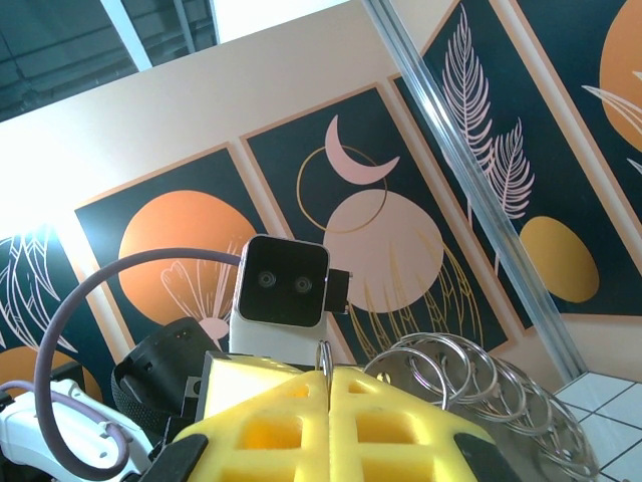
Question: Do you think pixel (284,114) or pixel (363,437) is closer to the camera? Answer in a sentence.
Answer: For pixel (284,114) versus pixel (363,437), closer to the camera is pixel (363,437).

Question: Do you think pixel (625,66) or pixel (208,317) is closer to the camera? Answer in a sentence.
Answer: For pixel (625,66) versus pixel (208,317), closer to the camera is pixel (625,66).

Question: Do you think pixel (274,18) or pixel (521,231) is closer to the camera? Answer in a sentence.
Answer: For pixel (274,18) versus pixel (521,231), closer to the camera is pixel (521,231).

